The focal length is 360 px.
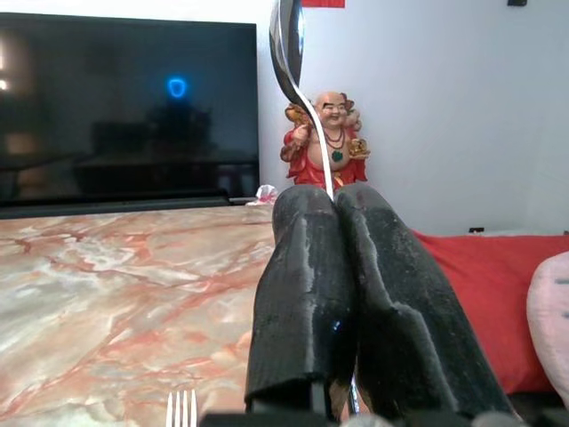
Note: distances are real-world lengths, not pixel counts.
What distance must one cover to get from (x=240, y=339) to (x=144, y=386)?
0.351 feet

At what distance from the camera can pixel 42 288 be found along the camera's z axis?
0.510 metres

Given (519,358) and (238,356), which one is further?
(519,358)

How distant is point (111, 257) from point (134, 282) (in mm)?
120

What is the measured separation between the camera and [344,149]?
1.338 metres

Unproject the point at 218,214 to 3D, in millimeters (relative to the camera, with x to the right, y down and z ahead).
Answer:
(-157, 12, 866)

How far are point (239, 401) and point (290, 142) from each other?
3.475 ft

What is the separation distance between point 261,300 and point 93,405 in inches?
12.91

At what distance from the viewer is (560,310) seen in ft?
1.906

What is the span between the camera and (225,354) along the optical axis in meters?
0.370

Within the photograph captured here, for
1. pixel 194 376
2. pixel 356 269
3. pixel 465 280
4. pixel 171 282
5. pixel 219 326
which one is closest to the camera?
pixel 356 269

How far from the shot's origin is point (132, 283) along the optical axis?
524mm

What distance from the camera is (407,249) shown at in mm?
66

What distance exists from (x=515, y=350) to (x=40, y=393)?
728mm

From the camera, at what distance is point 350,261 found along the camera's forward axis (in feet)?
0.223

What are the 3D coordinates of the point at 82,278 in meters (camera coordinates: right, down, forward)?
(-0.304, 0.105, 0.539)

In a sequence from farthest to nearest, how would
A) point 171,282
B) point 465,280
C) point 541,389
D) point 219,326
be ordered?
1. point 465,280
2. point 541,389
3. point 171,282
4. point 219,326

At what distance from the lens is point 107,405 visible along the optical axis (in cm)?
30.7

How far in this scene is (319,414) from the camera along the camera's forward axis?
0.052 metres

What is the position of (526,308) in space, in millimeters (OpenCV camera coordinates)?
(474, 191, 684)

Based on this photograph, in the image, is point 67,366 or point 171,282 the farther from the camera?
point 171,282

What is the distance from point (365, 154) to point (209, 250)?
88.3 cm

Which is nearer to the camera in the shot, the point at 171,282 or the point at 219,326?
the point at 219,326
